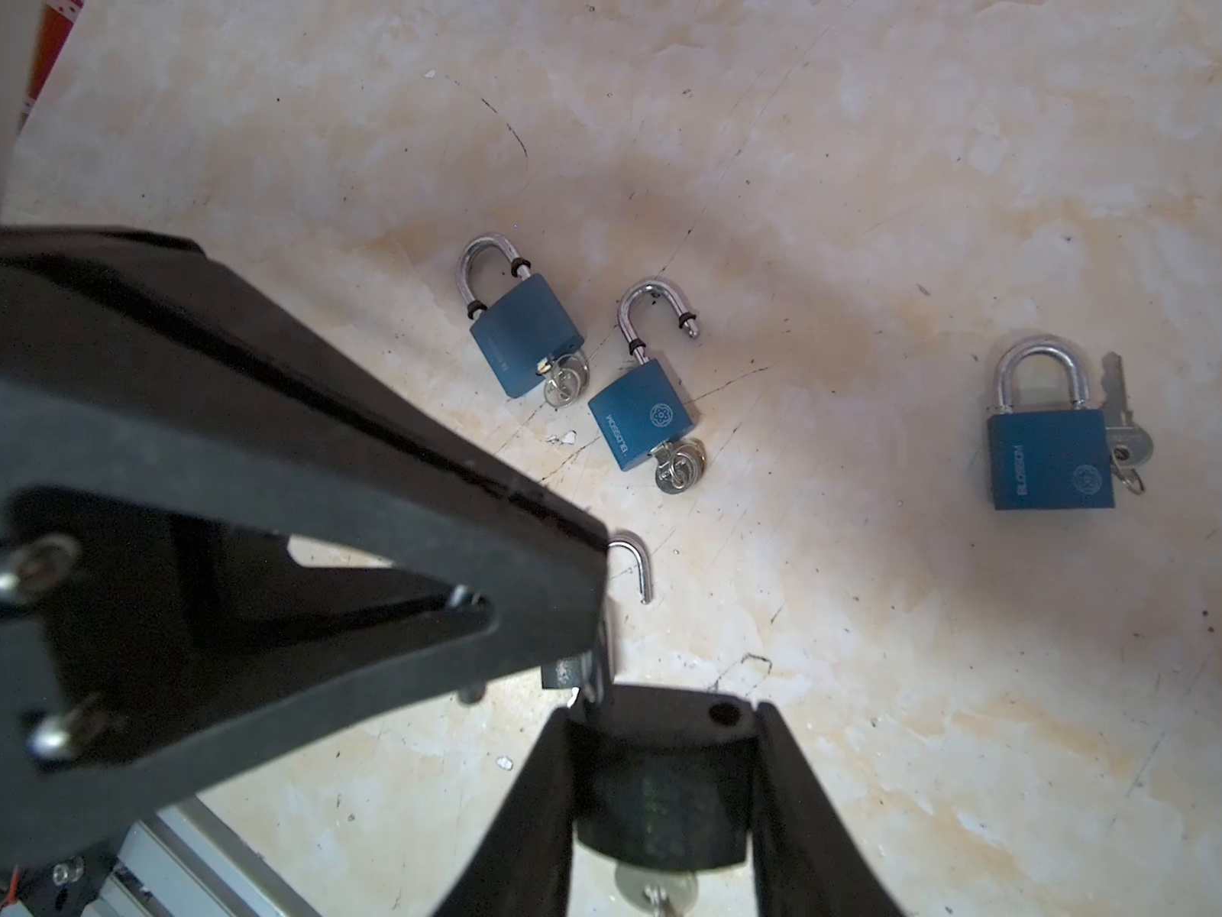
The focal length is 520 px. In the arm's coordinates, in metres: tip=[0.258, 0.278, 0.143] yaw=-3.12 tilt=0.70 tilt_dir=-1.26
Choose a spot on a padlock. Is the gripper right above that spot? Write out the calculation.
Padlock: pixel (661, 793)
Spot straight below the gripper: (649, 742)
Error right in the image ~ 0.004 m
Error up in the image ~ -0.004 m
Image right, in the arm's axes = (cos(yaw), sin(yaw)) = (cos(-3.12), sin(-3.12)) = (-1.000, -0.022)
Image up, in the arm's axes = (-sin(yaw), cos(yaw)) = (0.022, -1.000)
Move = error right * image right + error up * image up = 0.004 * (-1.000, -0.022) + (-0.004) * (0.022, -1.000) = (-0.004, 0.004) m
New position = tip + move = (0.258, 0.278) + (-0.004, 0.004) = (0.254, 0.282) m
Length of the move = sqrt((-0.004)**2 + 0.004**2) = 0.006 m
Lined up (within 0.02 m)? 0.006 < 0.02, so yes
